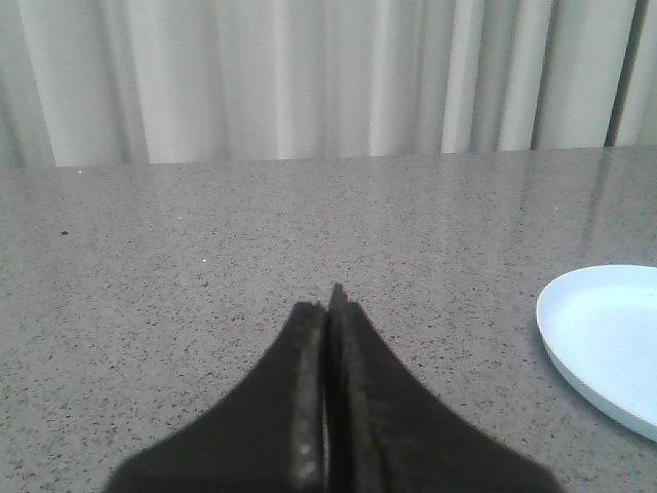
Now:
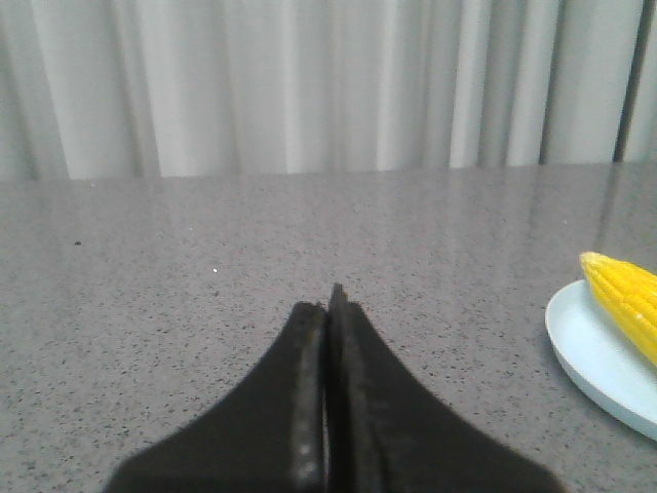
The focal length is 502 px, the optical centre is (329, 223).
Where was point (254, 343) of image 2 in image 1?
[243, 335]
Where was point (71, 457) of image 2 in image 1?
[59, 455]
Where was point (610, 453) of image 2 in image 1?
[596, 444]
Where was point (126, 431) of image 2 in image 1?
[115, 428]
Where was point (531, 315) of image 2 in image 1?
[520, 304]
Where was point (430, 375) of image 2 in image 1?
[419, 366]
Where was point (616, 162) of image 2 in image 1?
[608, 147]
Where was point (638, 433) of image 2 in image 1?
[624, 424]
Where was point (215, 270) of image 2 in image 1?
[204, 260]
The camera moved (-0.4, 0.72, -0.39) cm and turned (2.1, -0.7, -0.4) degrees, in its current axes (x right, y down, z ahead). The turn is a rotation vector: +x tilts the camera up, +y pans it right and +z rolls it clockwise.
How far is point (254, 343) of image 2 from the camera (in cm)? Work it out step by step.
Match in image 1: (243, 335)
Lens distortion: small
Without the rotation = (243, 335) rotated by (-2.1, 0.7, 0.4) degrees = (248, 354)
Parallax in y = 354 − 343 = 11 px
Pixels from centre = 354 − 223 = 131 px
Depth = (focal length × move down − pixels from centre × move ahead) / parallax = (502 × 0.72 − 131 × (-0.39)) / 11 = (361.44 − (-51.09)) / 11 = 412.53 / 11 = 37.5 cm
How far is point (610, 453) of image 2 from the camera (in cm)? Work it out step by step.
Match in image 1: (596, 444)
Lens distortion: small
Without the rotation = (596, 444) rotated by (-2.1, 0.7, 0.4) degrees = (607, 470)
Parallax in y = 470 − 453 = 17 px
Pixels from centre = 470 − 223 = 247 px
Depth = (focal length × move down − pixels from centre × move ahead) / parallax = (502 × 0.72 − 247 × (-0.39)) / 17 = (361.44 − (-96.33)) / 17 = 457.77 / 17 = 26.9 cm
